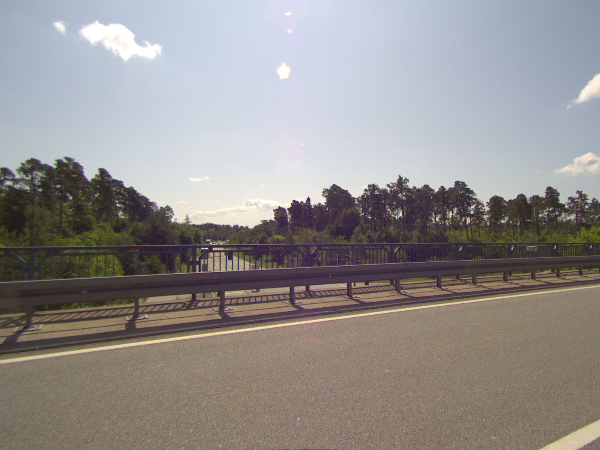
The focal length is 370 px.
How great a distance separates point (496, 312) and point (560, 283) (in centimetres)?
511

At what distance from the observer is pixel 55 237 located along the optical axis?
17.9 metres

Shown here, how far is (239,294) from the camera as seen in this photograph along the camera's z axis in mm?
7494

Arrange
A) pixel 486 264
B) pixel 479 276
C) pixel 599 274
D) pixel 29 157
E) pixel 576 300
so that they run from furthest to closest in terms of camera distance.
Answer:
1. pixel 29 157
2. pixel 599 274
3. pixel 479 276
4. pixel 486 264
5. pixel 576 300

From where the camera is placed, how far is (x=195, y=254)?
7.02 m

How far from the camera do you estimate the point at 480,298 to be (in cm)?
764

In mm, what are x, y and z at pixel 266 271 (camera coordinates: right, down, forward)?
(-574, 767, 6307)

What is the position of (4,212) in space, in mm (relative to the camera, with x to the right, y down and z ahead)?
(-51649, -2132, 66221)

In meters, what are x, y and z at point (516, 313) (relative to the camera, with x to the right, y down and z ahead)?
(3.80, 1.50, 6.37)

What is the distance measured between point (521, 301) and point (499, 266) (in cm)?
227

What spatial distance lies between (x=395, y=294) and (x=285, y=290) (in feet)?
7.65

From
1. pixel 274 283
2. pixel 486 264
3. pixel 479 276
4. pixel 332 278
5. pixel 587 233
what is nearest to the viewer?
pixel 274 283

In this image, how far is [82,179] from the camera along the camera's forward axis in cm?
7226

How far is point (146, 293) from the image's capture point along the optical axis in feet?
17.8

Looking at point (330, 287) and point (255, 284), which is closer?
point (255, 284)

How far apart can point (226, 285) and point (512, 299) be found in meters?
5.91

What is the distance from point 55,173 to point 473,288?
257 feet

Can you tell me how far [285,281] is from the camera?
21.3 ft

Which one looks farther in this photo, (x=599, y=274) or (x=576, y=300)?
(x=599, y=274)

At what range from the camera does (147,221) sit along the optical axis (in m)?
77.9

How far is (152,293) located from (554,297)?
8196mm

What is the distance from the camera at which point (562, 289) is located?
8932mm

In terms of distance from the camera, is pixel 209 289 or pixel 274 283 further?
pixel 274 283
